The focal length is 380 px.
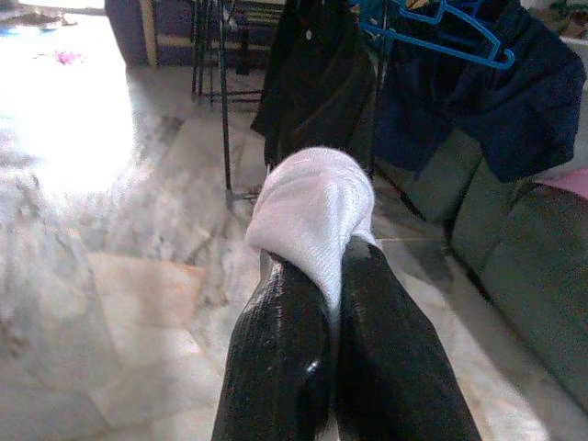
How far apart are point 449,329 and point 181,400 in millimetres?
715

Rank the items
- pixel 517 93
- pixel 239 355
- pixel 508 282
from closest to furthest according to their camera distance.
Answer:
pixel 239 355 → pixel 517 93 → pixel 508 282

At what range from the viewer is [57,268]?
96.3 cm

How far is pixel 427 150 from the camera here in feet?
3.222

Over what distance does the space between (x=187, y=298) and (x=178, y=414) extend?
28.4cm

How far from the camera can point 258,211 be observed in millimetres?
85

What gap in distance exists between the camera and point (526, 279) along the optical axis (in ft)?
3.049

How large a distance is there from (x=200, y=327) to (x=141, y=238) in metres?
0.352

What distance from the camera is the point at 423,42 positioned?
28.21 inches

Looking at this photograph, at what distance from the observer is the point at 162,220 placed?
1.153 metres

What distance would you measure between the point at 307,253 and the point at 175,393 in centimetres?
85.4

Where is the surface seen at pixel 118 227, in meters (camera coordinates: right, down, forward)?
(-0.527, 0.022, 1.102)

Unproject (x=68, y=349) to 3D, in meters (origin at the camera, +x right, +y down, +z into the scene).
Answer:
(-0.508, 0.290, 0.823)

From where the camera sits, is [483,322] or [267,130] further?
[483,322]

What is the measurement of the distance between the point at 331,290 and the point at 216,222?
114.7 cm

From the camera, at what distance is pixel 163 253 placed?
1056 millimetres

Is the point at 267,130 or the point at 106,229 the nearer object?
the point at 267,130

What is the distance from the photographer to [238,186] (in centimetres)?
133.6

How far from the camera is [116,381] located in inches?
31.13

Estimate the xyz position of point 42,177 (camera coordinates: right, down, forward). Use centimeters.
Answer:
(-83.7, -14.0, 121.8)

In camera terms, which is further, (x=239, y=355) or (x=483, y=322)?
(x=483, y=322)

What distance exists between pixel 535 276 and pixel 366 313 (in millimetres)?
1032

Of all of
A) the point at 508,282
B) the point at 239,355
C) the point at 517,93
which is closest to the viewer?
the point at 239,355
